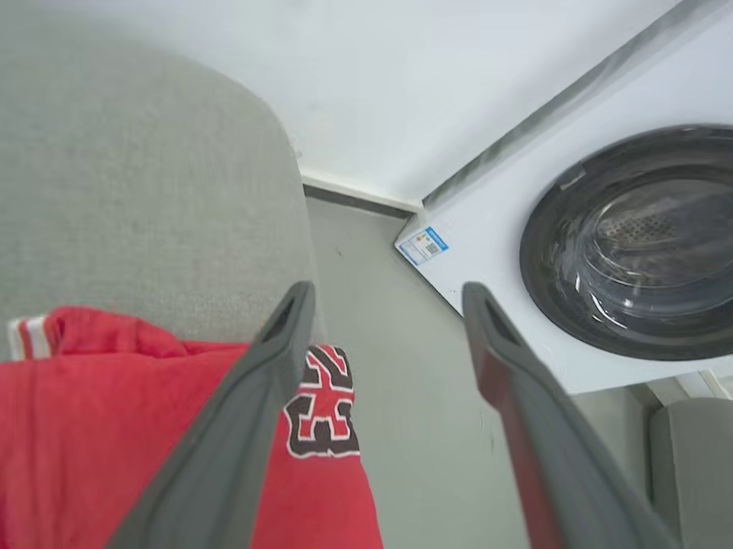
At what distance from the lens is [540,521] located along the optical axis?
0.060m

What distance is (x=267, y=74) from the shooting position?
0.580 metres

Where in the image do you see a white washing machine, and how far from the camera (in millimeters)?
(688,237), 634 millimeters

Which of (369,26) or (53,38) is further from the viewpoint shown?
(369,26)

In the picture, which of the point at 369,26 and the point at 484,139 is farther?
the point at 484,139

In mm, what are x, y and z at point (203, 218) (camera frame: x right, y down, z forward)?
(-112, -39, 260)

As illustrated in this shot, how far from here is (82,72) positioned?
247 millimetres

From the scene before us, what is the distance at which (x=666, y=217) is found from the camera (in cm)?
64.5

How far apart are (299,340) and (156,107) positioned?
265 mm

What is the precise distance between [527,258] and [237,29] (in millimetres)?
683

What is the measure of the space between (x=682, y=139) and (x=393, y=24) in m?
0.486

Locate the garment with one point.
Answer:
(85, 428)

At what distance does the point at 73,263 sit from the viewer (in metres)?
0.200

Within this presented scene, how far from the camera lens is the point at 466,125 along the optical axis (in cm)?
78.1

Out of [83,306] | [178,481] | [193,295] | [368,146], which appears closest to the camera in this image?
[178,481]

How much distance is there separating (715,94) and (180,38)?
77.1 cm

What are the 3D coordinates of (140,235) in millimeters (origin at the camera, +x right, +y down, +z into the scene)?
(-137, -24, 229)

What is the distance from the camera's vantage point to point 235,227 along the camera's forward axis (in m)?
0.277

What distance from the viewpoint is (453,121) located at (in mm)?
763
